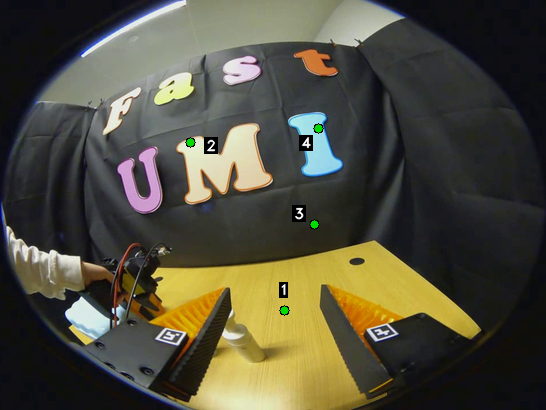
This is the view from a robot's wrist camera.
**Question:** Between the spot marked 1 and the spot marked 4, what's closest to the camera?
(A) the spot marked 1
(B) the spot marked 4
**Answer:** A

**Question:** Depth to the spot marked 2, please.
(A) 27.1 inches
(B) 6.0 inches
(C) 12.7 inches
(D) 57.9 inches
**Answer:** A

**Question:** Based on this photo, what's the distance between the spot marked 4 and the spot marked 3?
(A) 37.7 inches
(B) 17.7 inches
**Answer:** B

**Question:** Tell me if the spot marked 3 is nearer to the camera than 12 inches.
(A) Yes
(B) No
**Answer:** B

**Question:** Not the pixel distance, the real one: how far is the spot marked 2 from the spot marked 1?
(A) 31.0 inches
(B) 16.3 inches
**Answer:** A

